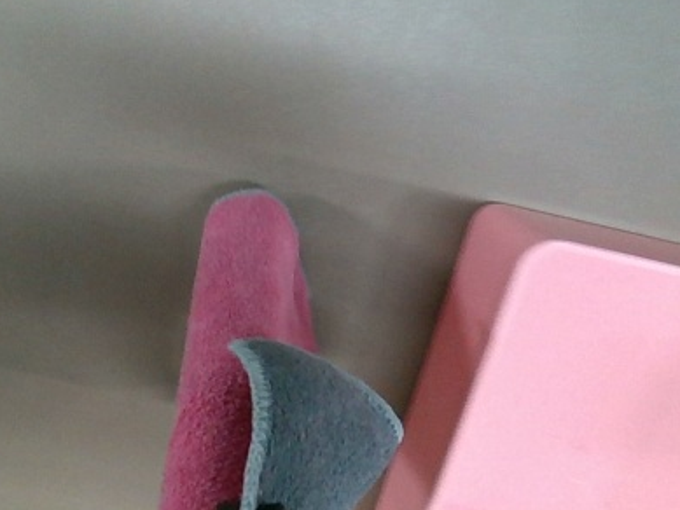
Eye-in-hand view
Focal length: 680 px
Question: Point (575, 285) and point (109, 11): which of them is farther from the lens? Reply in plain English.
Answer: Of point (575, 285) and point (109, 11), the one sitting further away is point (575, 285).

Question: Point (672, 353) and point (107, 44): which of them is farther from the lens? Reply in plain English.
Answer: Of point (672, 353) and point (107, 44), the one sitting further away is point (672, 353).

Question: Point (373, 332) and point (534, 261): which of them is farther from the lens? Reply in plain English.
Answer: Of point (373, 332) and point (534, 261), the one sitting further away is point (373, 332).

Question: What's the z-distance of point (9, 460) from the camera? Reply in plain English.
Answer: The camera is separated from point (9, 460) by 15.2 in.

